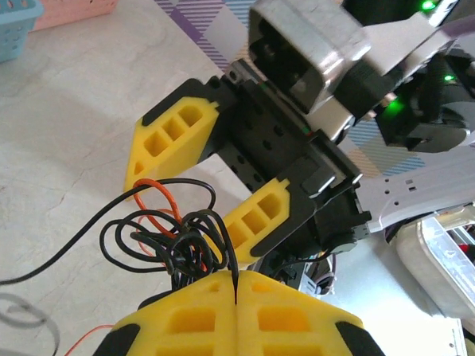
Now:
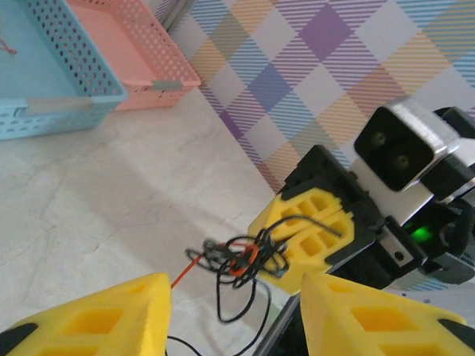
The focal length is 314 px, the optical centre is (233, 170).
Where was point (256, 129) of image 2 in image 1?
[216, 26]
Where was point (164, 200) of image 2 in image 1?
[126, 129]
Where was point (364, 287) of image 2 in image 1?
on the gripper
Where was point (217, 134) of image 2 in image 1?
[172, 39]
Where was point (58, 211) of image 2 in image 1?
[2, 169]
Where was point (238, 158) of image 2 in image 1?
[201, 65]
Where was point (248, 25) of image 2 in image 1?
out of view
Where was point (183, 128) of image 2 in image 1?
[130, 39]
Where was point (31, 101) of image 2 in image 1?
out of view
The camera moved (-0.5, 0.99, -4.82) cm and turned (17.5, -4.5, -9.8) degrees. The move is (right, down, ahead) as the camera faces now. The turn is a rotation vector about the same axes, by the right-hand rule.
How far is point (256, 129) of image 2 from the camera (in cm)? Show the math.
Match in image 1: (216, 26)
Lens distortion: small
With the camera's turn undone = (216, 26) rotated by (-17.5, 4.5, 9.8) degrees = (256, 132)
Parallax in y = 132 - 129 = 3 px, too small to triangulate
Depth by eye: about 81.3 cm
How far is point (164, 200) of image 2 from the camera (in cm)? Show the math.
Match in image 1: (126, 129)
Lens distortion: small
With the camera's turn undone = (126, 129) rotated by (-17.5, 4.5, 9.8) degrees = (153, 210)
Parallax in x = 153 - 164 = -11 px
Pixels from centre = 153 - 233 = -80 px
Depth = (focal length * move right - pixels from centre * move ahead) / parallax = (314 * (-0.5) - (-80) * (-4.82)) / (-11) = (-157 - 385.6) / (-11) = -542.6 / (-11) = 49.3 cm
